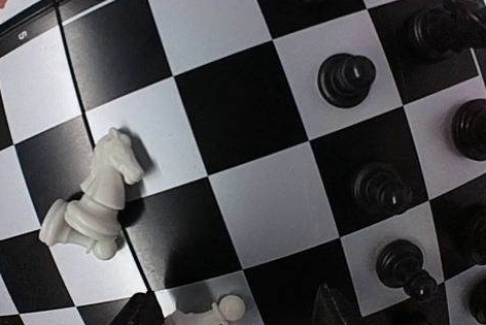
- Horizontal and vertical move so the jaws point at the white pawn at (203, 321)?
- Left by 1.0 cm, down by 0.9 cm.
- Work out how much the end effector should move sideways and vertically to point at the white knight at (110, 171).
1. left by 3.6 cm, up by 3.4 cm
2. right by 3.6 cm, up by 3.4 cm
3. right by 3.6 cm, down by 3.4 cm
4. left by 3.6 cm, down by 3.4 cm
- 1
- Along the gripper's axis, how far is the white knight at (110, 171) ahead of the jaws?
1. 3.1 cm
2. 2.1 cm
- 2
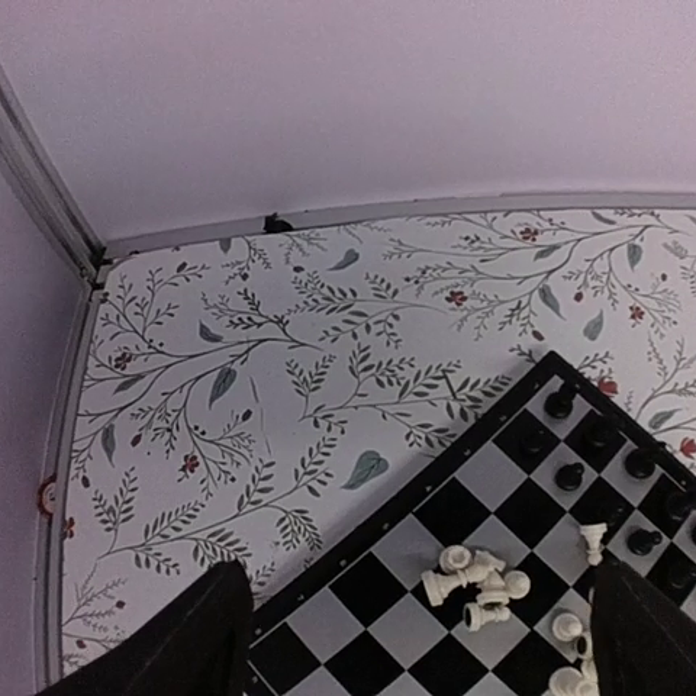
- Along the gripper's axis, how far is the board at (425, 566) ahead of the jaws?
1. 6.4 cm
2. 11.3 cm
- 2
